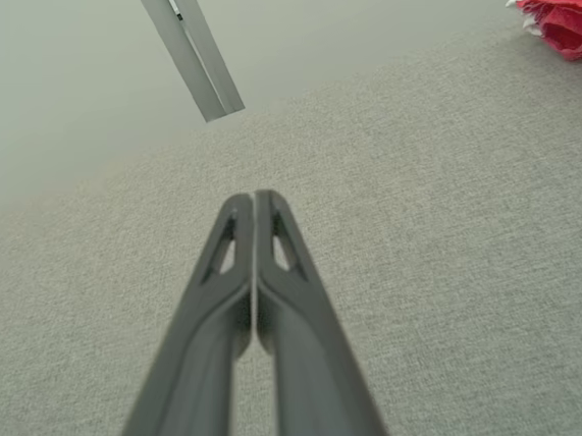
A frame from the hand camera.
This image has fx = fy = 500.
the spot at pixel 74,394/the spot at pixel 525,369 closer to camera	The spot at pixel 525,369.
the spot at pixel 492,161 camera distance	297 mm.
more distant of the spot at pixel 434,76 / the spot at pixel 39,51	The spot at pixel 39,51.
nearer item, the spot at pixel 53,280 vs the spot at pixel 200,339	The spot at pixel 200,339.
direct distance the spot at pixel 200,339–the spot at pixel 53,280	330 mm.
